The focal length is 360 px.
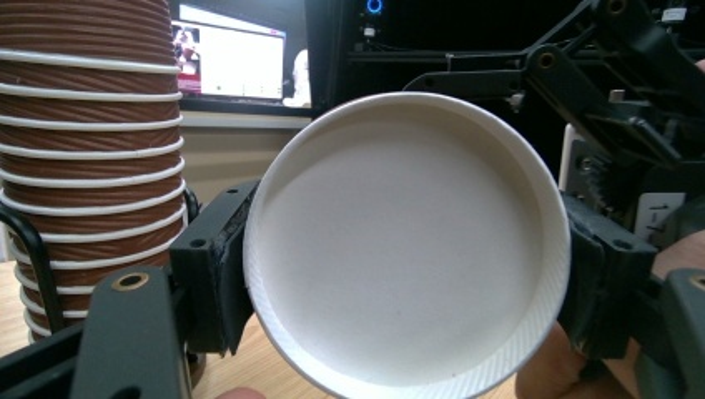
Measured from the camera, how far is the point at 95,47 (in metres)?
0.16

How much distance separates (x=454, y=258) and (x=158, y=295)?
0.06 metres

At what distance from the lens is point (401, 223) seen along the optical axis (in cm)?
8.6

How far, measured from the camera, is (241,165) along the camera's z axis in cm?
176.9

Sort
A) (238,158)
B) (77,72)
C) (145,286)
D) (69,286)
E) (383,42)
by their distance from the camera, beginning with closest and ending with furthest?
(145,286) < (77,72) < (69,286) < (383,42) < (238,158)

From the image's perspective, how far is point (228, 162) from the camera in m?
1.71

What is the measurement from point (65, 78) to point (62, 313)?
116mm

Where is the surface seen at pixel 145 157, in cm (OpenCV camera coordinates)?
(-10.7, -2.2, 18.5)

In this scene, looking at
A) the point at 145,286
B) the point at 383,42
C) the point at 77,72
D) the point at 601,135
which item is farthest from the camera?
the point at 383,42

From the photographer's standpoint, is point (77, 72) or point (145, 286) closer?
point (145, 286)

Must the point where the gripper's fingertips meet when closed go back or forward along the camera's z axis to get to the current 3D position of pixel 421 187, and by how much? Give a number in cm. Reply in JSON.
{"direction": "back", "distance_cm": 2.8}

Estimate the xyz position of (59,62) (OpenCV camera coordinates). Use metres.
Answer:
(-0.125, -0.059, 0.152)

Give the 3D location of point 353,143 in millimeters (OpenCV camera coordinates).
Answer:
(0, -13, 85)

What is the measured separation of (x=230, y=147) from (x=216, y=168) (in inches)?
4.69

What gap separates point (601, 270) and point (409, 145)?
47 millimetres

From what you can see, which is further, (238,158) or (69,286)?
(238,158)

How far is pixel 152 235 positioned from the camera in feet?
0.65

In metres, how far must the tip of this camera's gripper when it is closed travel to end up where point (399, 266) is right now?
0.03

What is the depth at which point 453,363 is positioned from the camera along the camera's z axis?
82 mm

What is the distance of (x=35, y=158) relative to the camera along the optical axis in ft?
0.54

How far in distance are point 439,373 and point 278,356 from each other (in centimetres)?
23.0

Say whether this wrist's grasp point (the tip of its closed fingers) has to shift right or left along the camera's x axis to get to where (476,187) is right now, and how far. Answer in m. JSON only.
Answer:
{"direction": "right", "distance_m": 0.020}

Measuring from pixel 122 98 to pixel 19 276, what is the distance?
0.11 meters

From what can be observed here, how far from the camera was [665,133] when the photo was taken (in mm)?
119

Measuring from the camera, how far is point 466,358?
0.270 feet

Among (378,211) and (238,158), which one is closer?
(378,211)

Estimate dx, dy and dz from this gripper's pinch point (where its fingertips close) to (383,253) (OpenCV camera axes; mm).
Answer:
(-2, 5, -27)
